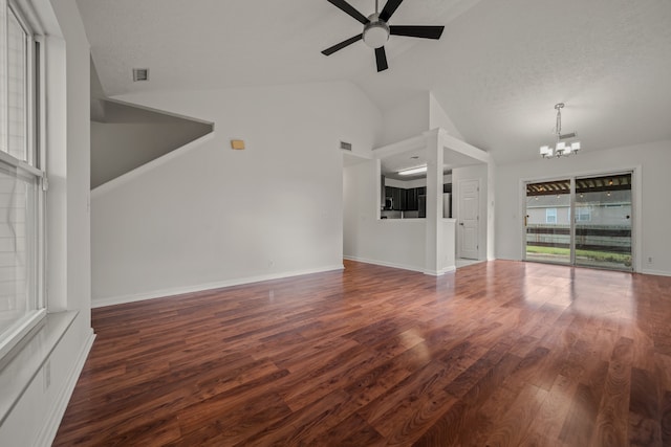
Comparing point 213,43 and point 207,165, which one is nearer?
point 213,43

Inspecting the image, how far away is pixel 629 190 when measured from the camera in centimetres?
524

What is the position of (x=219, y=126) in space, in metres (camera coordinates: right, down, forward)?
(-1.76, -1.48, 3.87)

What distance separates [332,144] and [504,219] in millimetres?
4969

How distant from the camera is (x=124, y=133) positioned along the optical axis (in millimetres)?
4652

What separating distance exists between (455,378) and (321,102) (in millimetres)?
4900

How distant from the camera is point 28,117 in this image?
1430 mm

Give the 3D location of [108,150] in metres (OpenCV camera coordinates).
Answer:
(-4.07, -1.32, 4.56)

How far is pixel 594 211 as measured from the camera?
18.5ft

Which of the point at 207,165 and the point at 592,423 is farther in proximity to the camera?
the point at 207,165

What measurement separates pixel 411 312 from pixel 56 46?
3.48 meters

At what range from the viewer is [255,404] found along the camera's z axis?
1387mm

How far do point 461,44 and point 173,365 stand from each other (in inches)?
217

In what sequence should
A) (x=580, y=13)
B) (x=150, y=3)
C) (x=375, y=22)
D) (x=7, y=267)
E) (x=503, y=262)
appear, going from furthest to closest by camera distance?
(x=503, y=262)
(x=580, y=13)
(x=375, y=22)
(x=150, y=3)
(x=7, y=267)

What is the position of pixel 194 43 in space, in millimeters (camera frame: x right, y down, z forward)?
(-1477, -1889, 2664)

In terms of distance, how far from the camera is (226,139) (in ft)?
12.9

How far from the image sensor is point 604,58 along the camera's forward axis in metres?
3.65

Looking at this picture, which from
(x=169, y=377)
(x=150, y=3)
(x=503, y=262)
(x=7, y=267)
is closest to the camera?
(x=7, y=267)

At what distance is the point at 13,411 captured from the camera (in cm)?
87

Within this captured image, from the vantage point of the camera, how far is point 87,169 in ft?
6.87

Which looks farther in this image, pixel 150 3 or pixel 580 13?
pixel 580 13

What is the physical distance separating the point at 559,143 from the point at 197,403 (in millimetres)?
6565

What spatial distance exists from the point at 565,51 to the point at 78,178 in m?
5.94
